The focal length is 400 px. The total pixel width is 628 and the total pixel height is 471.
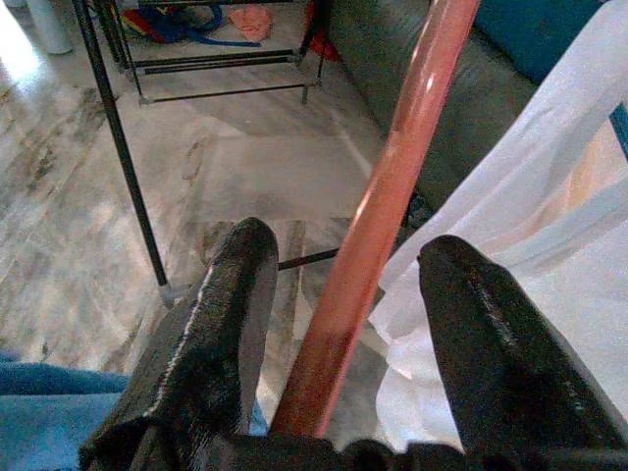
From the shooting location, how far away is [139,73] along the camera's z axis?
3.787 ft

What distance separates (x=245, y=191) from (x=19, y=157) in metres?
0.531

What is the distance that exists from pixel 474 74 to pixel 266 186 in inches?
20.78

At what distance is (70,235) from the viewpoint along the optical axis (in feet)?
2.778

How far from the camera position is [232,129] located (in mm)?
1099

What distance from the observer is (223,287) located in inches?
2.83

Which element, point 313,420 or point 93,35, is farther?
point 93,35

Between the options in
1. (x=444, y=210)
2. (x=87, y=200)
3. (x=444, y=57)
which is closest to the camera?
(x=444, y=57)

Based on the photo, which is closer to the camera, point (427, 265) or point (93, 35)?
point (427, 265)

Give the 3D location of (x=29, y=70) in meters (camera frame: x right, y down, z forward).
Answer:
(-0.784, -0.445, 1.103)

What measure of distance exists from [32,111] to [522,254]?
118.2 cm

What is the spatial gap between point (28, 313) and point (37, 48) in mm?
842

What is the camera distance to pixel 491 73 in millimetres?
685

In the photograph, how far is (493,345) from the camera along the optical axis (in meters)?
0.066

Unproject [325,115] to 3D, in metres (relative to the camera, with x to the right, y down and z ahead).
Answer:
(0.032, -0.346, 1.189)

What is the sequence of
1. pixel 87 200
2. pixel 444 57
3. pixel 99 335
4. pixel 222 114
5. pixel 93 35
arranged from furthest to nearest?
pixel 222 114
pixel 87 200
pixel 99 335
pixel 93 35
pixel 444 57

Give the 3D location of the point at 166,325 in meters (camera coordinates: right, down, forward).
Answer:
(-0.024, 0.015, 0.065)

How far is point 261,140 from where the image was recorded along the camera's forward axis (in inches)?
42.96

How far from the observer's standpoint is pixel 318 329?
8.1 cm

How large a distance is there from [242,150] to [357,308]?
1.027 meters

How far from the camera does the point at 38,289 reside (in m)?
0.769

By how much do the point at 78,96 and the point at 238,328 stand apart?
124.8cm
